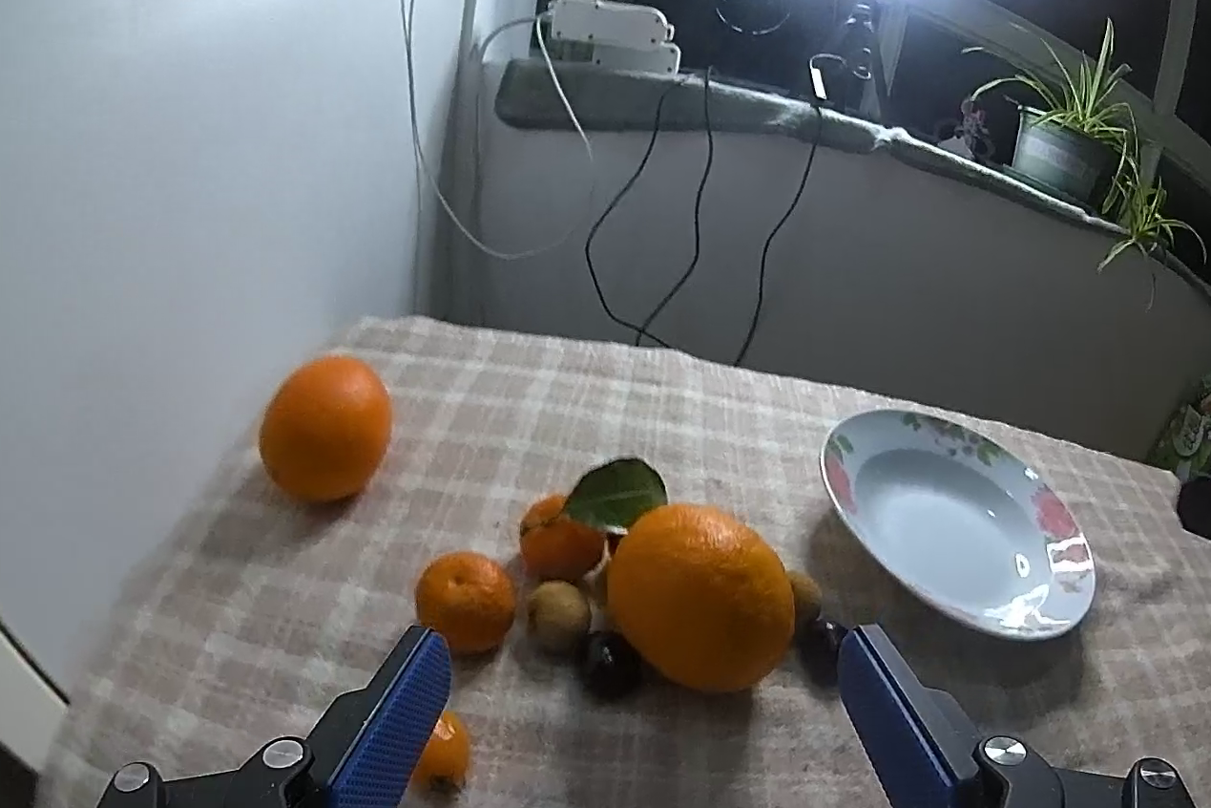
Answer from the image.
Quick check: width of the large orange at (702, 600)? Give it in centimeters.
6.8 centimeters
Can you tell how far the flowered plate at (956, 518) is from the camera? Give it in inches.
12.6 inches
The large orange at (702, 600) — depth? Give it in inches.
7.2 inches
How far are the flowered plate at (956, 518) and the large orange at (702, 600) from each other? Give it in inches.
8.6 inches
